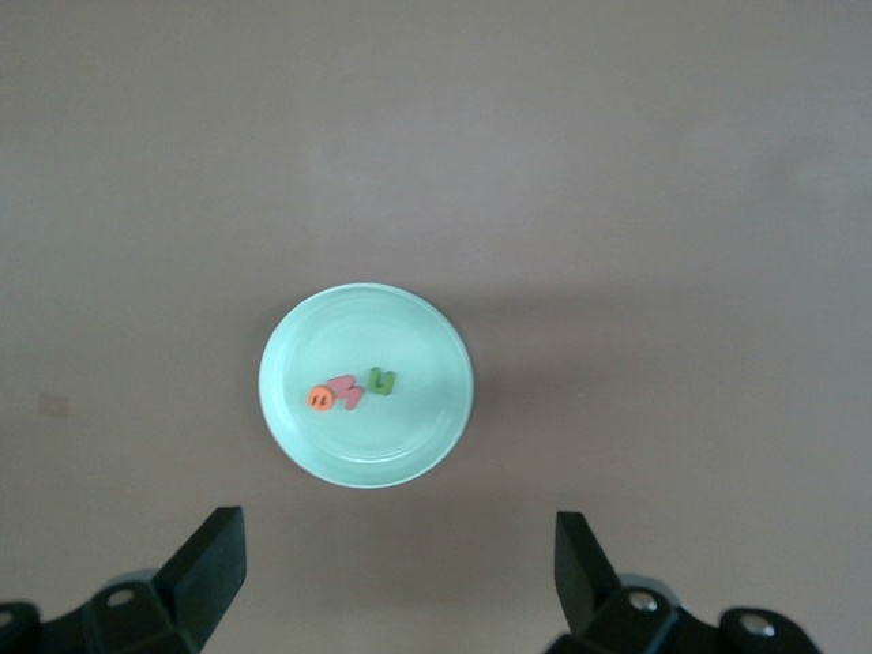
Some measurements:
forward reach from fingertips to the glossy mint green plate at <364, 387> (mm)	347
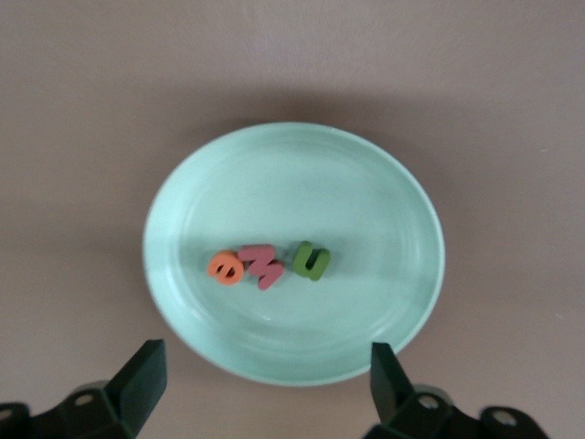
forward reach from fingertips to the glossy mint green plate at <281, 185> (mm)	80
